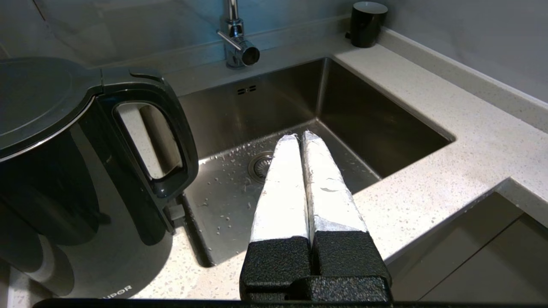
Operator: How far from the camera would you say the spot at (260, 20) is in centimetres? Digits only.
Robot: 70.3
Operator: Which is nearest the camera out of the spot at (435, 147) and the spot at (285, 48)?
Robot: spot at (435, 147)
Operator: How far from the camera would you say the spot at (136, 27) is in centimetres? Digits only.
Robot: 57.7
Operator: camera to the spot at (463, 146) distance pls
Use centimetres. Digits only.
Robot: 50.7
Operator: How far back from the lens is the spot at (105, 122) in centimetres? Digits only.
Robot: 22.0
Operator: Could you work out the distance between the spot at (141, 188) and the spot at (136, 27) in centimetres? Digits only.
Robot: 45.4
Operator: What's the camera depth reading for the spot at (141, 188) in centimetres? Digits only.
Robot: 27.7
